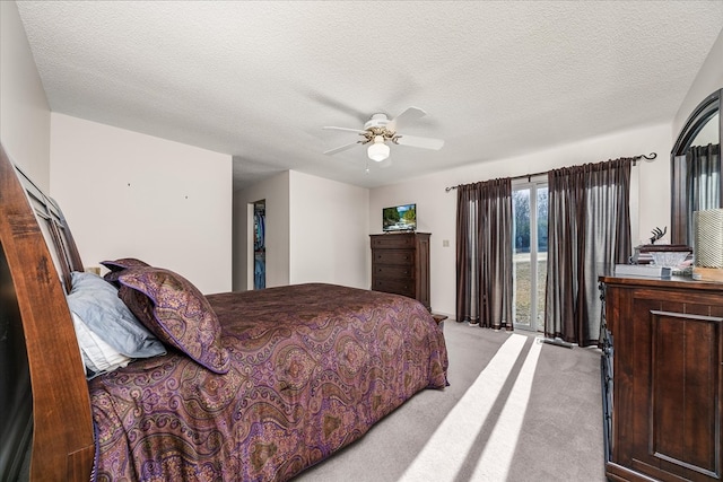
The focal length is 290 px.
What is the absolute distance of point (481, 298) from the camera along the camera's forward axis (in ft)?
14.1

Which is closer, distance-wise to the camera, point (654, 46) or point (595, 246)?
point (654, 46)

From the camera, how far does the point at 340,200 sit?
5.60 meters

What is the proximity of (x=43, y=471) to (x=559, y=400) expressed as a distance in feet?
9.38

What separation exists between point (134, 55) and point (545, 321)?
482cm

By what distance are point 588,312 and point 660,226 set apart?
3.83ft

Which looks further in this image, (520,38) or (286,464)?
(520,38)

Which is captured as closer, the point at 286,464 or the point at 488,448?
the point at 286,464

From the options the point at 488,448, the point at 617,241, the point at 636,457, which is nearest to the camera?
the point at 636,457

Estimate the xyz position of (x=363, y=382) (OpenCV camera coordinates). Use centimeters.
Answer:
(1, 88, 178)

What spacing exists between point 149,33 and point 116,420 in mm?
2054

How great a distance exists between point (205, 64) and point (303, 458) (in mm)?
2544

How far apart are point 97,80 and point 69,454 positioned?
2595 millimetres

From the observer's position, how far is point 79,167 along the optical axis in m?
2.88

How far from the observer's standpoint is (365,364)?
1810 mm

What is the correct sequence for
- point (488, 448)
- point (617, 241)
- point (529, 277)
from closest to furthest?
point (488, 448) < point (617, 241) < point (529, 277)

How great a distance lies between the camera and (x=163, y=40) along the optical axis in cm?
177

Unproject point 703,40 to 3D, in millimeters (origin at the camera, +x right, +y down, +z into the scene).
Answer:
(2099, -1235, 1756)

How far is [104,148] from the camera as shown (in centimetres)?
303

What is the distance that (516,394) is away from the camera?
7.49 feet

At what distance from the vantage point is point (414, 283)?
4.67 meters

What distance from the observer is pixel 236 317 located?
1721 millimetres

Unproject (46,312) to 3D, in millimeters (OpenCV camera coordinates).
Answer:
(-865, 196, 786)
